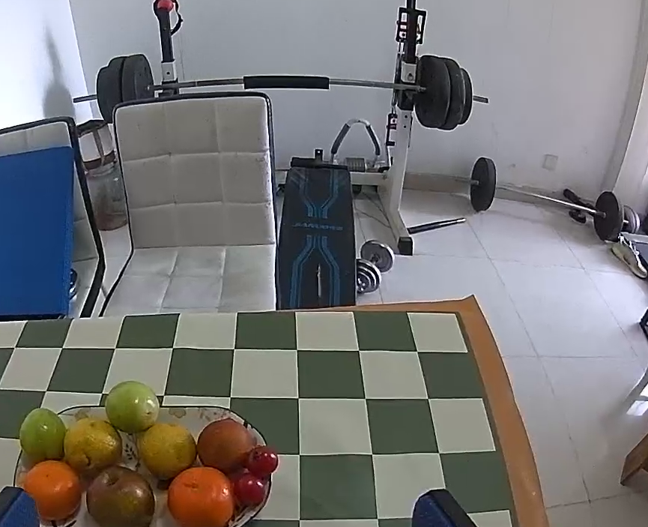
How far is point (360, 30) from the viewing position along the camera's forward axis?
197.2 cm

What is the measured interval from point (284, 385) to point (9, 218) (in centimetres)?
87.2

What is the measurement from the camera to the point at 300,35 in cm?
196.9

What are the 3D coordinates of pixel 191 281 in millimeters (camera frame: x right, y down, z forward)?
(-327, 41, 1116)

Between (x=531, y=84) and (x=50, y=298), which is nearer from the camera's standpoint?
(x=50, y=298)

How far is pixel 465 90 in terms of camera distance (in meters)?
1.711

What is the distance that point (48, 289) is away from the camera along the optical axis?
0.944 metres

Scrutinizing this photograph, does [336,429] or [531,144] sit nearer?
[336,429]

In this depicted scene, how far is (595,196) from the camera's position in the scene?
8.472ft

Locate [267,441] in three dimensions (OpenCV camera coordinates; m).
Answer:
(-0.057, 0.188, 0.464)

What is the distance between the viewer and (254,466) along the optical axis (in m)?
0.389

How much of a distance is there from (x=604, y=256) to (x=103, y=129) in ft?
8.625

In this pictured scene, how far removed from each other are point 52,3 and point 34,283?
55.76 inches

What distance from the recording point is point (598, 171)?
2481 millimetres

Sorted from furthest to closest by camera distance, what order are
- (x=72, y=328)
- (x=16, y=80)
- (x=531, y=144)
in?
(x=531, y=144) > (x=16, y=80) > (x=72, y=328)

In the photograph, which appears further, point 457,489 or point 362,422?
point 362,422

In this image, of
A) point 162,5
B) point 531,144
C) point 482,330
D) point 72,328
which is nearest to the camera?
point 72,328

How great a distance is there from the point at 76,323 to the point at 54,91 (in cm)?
153.9

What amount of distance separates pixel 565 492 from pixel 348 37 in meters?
1.989

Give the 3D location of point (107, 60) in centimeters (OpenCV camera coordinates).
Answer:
(-95.7, -103.2, 190.4)

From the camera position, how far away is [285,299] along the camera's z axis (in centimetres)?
154.5

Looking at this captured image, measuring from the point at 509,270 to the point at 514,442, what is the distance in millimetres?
1663

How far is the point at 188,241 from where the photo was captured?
1211 millimetres
